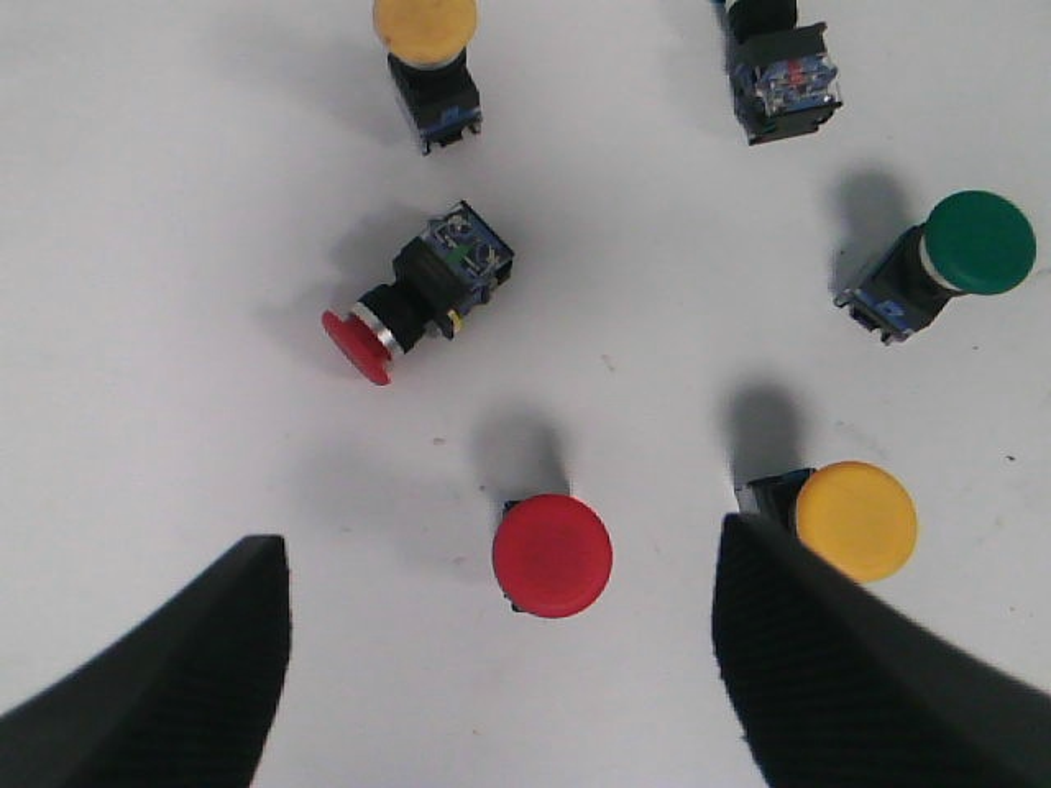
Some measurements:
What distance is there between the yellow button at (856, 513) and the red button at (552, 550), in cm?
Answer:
approx 10 centimeters
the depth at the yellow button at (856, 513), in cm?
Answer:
It's 26 centimeters away.
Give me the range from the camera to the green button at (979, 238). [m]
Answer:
About 0.28 meters from the camera.
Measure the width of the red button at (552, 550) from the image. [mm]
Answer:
Around 38 millimeters across.
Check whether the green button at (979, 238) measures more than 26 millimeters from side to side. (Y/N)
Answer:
Y
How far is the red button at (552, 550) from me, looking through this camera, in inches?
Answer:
Depth: 10 inches.
